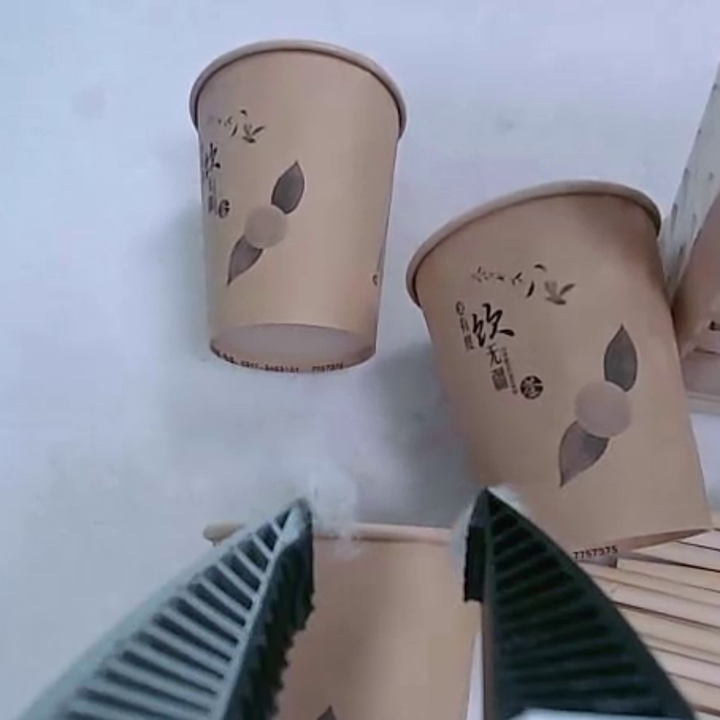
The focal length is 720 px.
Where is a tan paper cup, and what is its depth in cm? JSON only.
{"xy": [298, 119], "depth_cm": 19.8}
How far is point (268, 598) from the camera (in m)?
0.106
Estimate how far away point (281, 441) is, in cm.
25.1
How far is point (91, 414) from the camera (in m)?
0.265
